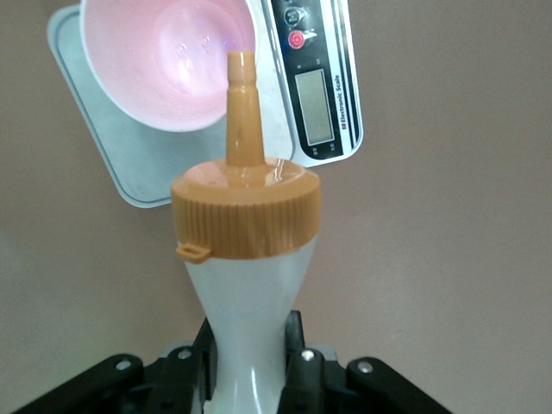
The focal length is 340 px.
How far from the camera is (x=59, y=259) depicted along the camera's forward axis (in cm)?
32.8

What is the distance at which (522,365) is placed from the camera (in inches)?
16.55

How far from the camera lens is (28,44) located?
9.73 inches

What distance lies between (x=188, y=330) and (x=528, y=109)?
396mm

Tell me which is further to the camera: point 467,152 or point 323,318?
point 323,318

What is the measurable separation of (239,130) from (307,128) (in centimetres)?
16.6

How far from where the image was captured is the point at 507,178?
310 millimetres

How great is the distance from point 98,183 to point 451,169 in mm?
319

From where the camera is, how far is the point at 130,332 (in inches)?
14.62

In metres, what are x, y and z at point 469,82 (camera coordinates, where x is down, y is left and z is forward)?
(-0.104, -0.158, 0.272)

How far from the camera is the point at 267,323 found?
0.374 ft

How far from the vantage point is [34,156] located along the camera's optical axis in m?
0.284

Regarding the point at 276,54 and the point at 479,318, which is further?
the point at 479,318

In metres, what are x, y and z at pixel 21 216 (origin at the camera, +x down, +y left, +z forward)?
(0.008, 0.238, 0.307)

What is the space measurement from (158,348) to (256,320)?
0.328 m

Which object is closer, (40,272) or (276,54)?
(276,54)

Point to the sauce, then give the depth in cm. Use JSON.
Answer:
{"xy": [246, 250], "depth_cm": 9.7}

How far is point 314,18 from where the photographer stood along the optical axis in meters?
0.231
